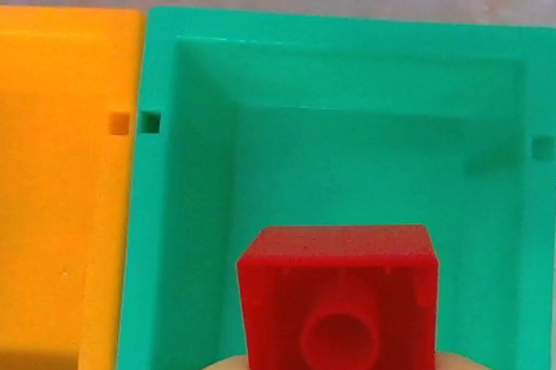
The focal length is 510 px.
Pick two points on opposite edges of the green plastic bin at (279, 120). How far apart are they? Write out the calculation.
Real span ≈ 11.9 cm
Edge pixels: (131, 207), (554, 230)
Span in pixels = √((554 − 131)² + (230 − 207)²) = 424 px
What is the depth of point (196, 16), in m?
0.15
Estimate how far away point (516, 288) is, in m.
0.14
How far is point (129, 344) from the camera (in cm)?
14.2
